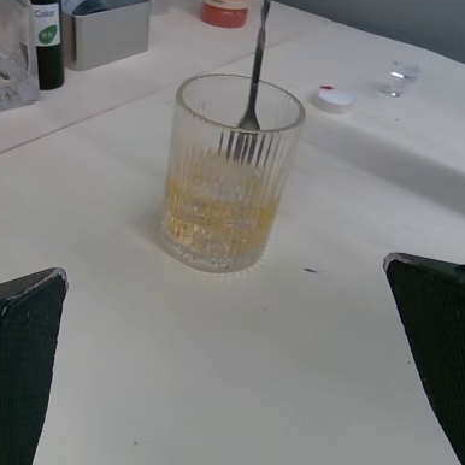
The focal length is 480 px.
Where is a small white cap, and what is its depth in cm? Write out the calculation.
Pixel: (331, 100)
Endpoints: (316, 93), (350, 108)
Size in the image = √((350 − 316)² + (108 − 93)²) = 37 px
Actual size ≈ 3.7 cm
Depth = focal length × actual size / size in the image = 480 × 3.7 / 37 = 48.0 cm
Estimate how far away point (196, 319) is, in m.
0.256
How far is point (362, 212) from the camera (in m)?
0.347
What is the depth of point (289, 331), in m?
0.255
